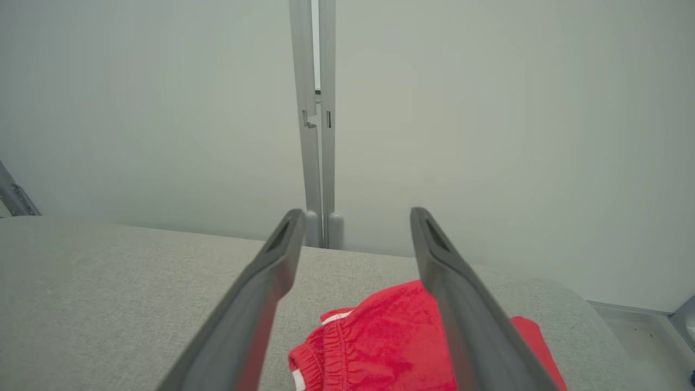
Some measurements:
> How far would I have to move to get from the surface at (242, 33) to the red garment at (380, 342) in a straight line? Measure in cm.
54.3 cm
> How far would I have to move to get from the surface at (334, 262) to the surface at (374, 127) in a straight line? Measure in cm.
29.5 cm
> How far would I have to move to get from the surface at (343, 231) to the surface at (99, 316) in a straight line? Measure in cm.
50.1 cm
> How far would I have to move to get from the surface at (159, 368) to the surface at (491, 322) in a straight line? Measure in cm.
32.5 cm
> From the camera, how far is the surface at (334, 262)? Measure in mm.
402 mm
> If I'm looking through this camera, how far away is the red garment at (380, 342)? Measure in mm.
244 mm
